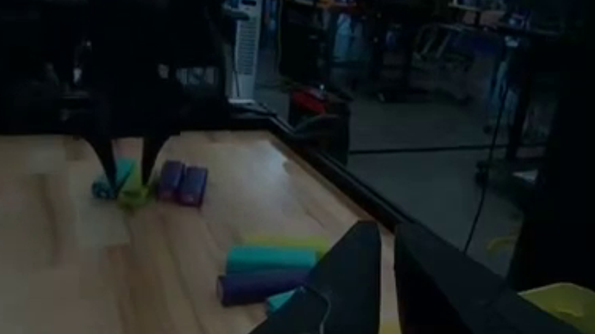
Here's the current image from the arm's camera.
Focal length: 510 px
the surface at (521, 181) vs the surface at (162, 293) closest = The surface at (162, 293).
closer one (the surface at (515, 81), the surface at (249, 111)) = The surface at (249, 111).
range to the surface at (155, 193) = 1.9 ft.
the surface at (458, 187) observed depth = 9.9 ft.
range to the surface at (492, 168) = 10.6 ft.
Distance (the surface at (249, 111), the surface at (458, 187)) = 8.0 ft.
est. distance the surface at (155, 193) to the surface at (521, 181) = 9.0 ft.
